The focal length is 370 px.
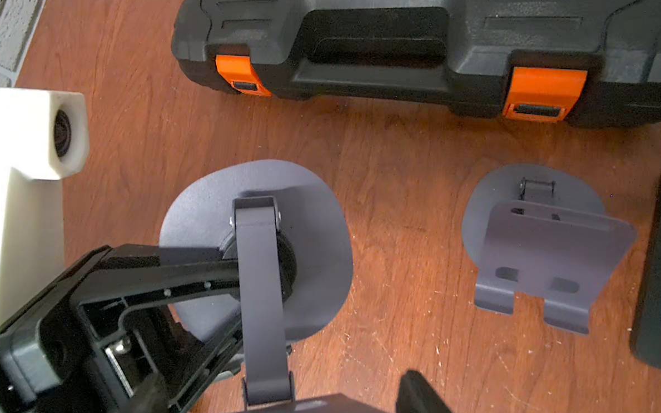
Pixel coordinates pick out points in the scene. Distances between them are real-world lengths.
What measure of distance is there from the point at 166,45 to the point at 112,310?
0.359 meters

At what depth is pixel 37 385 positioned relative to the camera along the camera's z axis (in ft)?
0.398

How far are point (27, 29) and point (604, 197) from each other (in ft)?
2.585

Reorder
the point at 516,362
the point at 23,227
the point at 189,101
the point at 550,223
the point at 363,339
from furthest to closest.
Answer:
the point at 189,101, the point at 363,339, the point at 516,362, the point at 550,223, the point at 23,227

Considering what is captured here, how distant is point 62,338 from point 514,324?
263mm

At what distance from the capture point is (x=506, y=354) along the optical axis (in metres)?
0.270

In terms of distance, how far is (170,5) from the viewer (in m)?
0.422

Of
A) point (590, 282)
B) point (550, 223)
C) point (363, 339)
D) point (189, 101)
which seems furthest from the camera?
point (189, 101)

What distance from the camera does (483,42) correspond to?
0.231 m

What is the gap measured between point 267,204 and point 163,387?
0.225 feet

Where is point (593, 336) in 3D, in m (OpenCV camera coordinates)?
(0.162, 0.075, 0.262)

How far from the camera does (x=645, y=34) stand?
0.209m

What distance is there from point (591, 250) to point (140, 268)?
217mm

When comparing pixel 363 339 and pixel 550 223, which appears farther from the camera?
pixel 363 339

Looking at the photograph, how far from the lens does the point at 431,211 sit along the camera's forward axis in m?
0.298

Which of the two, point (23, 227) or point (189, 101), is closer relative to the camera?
point (23, 227)

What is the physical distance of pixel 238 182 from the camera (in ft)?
0.514

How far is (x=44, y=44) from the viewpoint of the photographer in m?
0.483

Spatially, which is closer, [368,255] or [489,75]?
[489,75]

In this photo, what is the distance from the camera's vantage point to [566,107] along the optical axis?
248 millimetres

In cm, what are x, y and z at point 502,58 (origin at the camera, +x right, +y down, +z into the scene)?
(9.7, -8.1, 22.6)

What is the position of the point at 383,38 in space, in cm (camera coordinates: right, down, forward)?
(3.8, -12.0, 28.4)

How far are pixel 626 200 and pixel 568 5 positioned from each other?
0.126m
